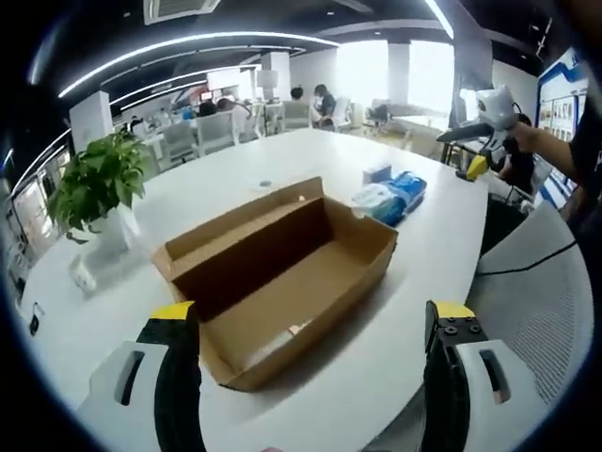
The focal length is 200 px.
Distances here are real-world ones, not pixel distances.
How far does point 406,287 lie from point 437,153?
87.89 inches

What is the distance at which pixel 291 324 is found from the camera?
251 mm

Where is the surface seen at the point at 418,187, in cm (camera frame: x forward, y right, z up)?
(46.9, 28.7, 8.1)

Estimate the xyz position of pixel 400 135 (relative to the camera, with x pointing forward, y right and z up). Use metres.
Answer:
(4.015, 2.104, 1.934)

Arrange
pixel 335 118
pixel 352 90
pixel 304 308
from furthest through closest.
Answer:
pixel 352 90 > pixel 335 118 > pixel 304 308

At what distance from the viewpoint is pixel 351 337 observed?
0.232 metres

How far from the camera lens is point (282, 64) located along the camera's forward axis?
4.798 meters

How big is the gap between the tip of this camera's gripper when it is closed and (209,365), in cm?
12.5

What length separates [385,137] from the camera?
4.034 metres

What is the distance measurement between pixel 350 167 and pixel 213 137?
1.876 metres

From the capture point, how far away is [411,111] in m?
3.836

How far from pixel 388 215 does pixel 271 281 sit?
0.261 meters

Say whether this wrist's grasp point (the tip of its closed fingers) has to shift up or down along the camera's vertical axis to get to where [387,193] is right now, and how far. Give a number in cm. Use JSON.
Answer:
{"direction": "up", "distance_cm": 10.3}

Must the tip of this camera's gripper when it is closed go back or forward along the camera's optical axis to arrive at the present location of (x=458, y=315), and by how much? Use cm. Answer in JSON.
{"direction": "back", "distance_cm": 4.9}

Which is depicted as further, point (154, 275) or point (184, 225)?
point (184, 225)

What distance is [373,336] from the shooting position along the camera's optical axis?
9.06 inches

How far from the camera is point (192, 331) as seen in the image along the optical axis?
75 millimetres

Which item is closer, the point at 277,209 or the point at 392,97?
the point at 277,209

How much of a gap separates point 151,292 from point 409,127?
262.2cm

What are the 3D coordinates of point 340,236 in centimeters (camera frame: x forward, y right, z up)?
(36.6, 5.8, -3.4)

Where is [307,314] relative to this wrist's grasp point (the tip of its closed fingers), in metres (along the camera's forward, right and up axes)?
(0.138, -0.001, -0.087)

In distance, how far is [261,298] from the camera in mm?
286

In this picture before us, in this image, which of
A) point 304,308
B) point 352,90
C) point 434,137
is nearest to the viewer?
point 304,308

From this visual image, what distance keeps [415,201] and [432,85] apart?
4875mm

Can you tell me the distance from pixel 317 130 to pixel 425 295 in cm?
118.2

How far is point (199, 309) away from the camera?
24.2 cm

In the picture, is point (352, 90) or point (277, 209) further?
point (352, 90)
